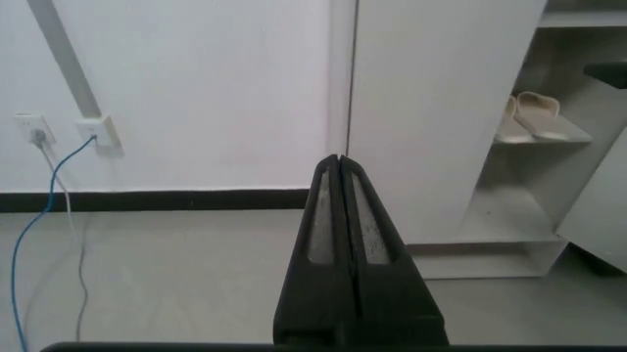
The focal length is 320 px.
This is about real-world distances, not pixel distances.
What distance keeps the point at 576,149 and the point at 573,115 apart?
0.063 meters

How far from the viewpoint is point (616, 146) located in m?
0.488

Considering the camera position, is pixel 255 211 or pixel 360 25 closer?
pixel 360 25

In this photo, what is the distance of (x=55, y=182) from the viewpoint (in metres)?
0.792

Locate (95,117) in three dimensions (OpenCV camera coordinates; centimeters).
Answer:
(-46.8, -13.8, 69.3)

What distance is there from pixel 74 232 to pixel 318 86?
706mm

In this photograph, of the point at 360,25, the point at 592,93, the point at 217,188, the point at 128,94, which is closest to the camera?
the point at 360,25

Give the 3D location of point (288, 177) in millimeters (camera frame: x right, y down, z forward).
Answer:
(-53, -8, 811)

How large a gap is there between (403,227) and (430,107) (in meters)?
0.238

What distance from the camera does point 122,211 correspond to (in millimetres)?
842

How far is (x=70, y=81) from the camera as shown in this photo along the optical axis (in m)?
0.641

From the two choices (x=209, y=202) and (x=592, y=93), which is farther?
(x=209, y=202)

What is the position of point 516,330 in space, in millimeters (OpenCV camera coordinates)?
(412, 299, 621)

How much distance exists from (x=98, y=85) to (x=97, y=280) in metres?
0.424

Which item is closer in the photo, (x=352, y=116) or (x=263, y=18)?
(x=352, y=116)

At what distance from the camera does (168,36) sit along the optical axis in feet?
2.019

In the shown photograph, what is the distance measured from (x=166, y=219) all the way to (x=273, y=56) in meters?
0.500

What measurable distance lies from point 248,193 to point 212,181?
9.5 cm

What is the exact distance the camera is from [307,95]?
2.258 feet

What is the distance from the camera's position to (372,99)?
43.6 cm

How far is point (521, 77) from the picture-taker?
0.660 meters

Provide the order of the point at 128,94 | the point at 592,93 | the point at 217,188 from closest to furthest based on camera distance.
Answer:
1. the point at 592,93
2. the point at 128,94
3. the point at 217,188

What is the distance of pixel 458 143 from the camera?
48.4 cm
